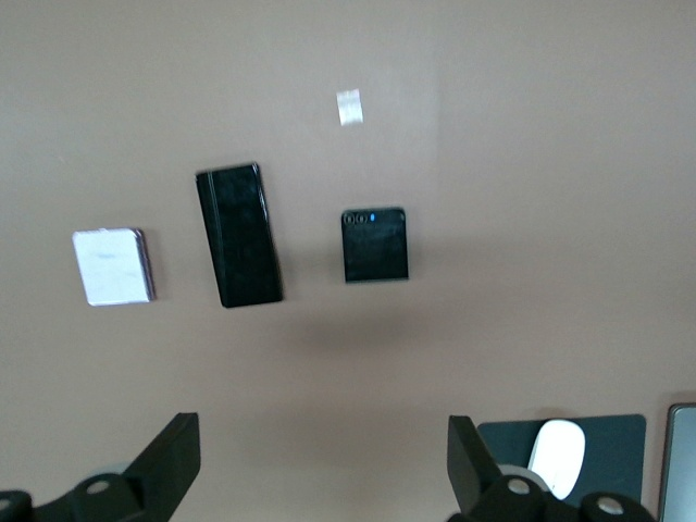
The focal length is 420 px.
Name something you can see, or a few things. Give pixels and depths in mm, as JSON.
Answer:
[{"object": "lilac-white phone", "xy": [110, 265], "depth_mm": 480}, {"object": "long black slab phone", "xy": [238, 234], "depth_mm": 474}, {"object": "small black folded phone", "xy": [374, 243], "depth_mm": 469}]

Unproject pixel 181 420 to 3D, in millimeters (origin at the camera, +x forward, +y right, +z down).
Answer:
(141, -57, 52)

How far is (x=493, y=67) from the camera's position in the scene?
0.43 m

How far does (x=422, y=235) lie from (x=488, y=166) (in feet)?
0.33

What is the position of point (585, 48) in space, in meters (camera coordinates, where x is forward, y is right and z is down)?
(0.423, 0.237, -0.220)

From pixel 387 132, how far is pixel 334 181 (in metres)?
0.08

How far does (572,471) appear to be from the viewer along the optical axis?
0.50 meters

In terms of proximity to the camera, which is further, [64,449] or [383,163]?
[64,449]

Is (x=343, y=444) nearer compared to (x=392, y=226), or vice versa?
(x=392, y=226)

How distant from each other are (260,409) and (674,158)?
55.1 centimetres

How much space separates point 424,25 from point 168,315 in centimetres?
43.0

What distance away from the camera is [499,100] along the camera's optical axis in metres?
0.44

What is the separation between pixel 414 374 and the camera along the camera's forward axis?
0.51m

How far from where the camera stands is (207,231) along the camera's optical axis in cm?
47.6

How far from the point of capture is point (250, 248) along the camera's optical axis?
477 mm

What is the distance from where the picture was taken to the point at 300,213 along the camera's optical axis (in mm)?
472

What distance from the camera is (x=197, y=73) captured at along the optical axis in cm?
44.1

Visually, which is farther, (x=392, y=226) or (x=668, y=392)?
(x=668, y=392)
